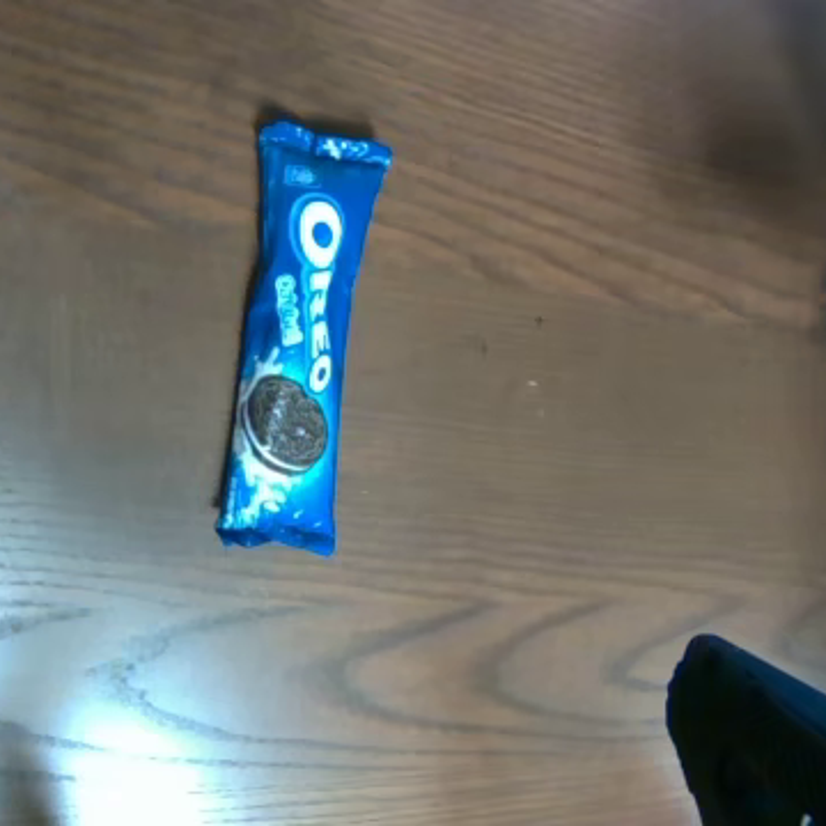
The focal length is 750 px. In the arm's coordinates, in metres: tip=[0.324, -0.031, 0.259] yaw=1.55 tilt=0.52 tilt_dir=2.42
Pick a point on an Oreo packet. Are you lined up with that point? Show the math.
Oreo packet: at (322, 170)
Going straight down, the gripper lands at: (109, 447)
Offset right in the picture ~ 0.092 m
Offset up in the picture ~ 0.129 m
Picture right, in the arm's axes = (cos(yaw), sin(yaw)) = (cos(1.55), sin(1.55)) = (0.021, 1.000)
Picture up, in the arm's axes = (-sin(yaw), cos(yaw)) = (-1.000, 0.021)
Move = offset right * picture right + offset up * picture up = 0.092 * (0.021, 1.000) + 0.129 * (-1.000, 0.021) = (-0.127, 0.095) m
Goal = tip + move = (0.324, -0.031) + (-0.127, 0.095) = (0.197, 0.064) m
Distance to move = sqrt((-0.127)**2 + 0.095**2) = 0.159 m
Lined up (within 0.02 m)? 0.159 >= 0.02, so no
